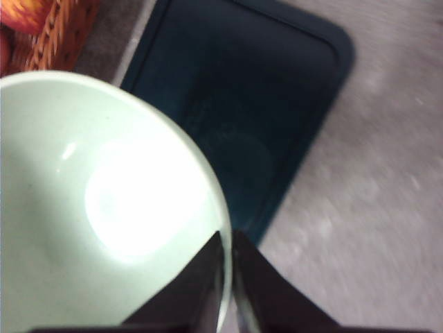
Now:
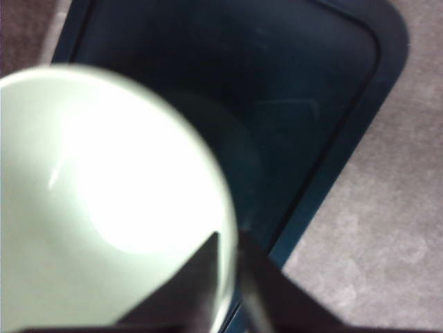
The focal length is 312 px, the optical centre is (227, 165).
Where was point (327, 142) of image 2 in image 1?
[306, 117]
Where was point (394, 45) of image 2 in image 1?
[344, 54]
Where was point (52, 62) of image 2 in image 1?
[127, 70]
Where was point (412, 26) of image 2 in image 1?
[357, 43]
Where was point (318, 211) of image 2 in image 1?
[301, 166]
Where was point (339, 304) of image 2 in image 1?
[318, 232]
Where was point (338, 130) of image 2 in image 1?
[312, 109]
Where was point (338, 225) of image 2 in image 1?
[315, 175]
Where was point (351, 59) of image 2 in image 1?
[319, 64]
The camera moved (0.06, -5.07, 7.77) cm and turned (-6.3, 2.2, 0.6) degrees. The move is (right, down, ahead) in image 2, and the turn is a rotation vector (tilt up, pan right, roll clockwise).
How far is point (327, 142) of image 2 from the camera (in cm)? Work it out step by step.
Match in image 1: (306, 117)
Lens distortion: small
Without the rotation = (306, 117) rotated by (6.3, -2.2, -0.6) degrees = (294, 81)
Shift in y = 81 - 142 = -61 px
Pixels from centre = 81 - 165 = -84 px
Depth = (focal length · move down - pixels from centre · move ahead) / shift = (312 · (-5.07) - (-84) · 7.77) / (-61) = (-1581.84 - (-652.68)) / (-61) = -929.16 / (-61) = 15.2 cm
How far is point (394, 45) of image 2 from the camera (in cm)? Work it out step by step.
Match in image 1: (344, 54)
Lens distortion: small
Without the rotation = (344, 54) rotated by (6.3, -2.2, -0.6) degrees = (334, 14)
Shift in x = 334 - 394 = -60 px
Pixels from centre = 334 - 227 = 107 px
Depth = (focal length · move right - pixels from centre · move ahead) / shift = (312 · 0.06 - 107 · 7.77) / (-60) = (18.72 - 831.39) / (-60) = -812.67 / (-60) = 13.5 cm
